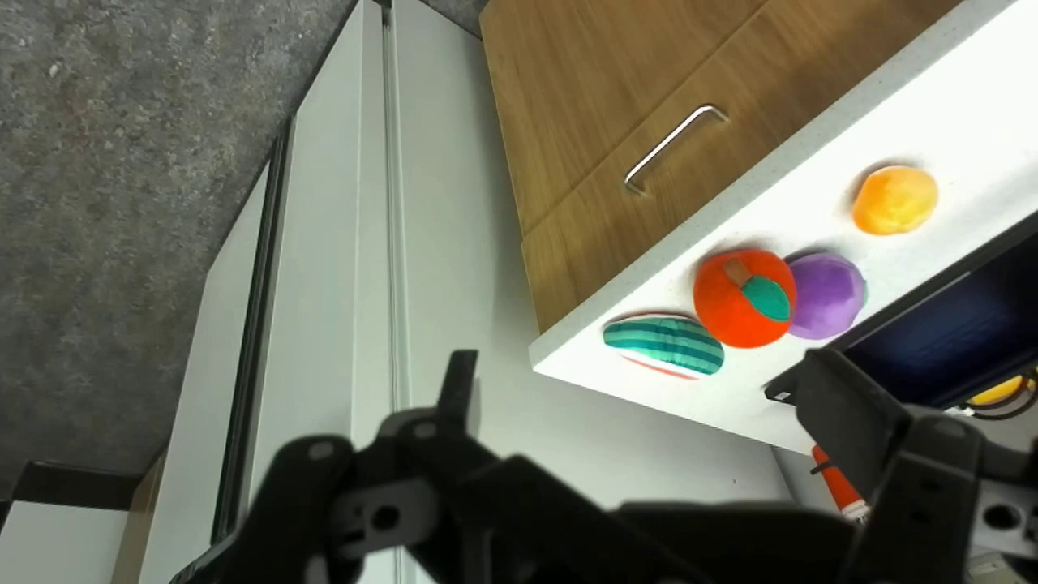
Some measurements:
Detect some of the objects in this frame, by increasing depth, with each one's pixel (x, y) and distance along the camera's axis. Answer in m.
1. yellow round object: [893, 199], 0.423 m
2. orange plush pumpkin: [745, 298], 0.454 m
3. purple plush toy: [831, 290], 0.480 m
4. wooden drawer cabinet: [791, 60], 0.495 m
5. green striped plush toy: [675, 345], 0.523 m
6. black flat monitor: [971, 328], 0.593 m
7. white cabinet: [396, 244], 0.696 m
8. yellow round object: [1003, 391], 0.707 m
9. wooden drawer cabinet: [571, 79], 0.759 m
10. white cabinet: [182, 524], 0.851 m

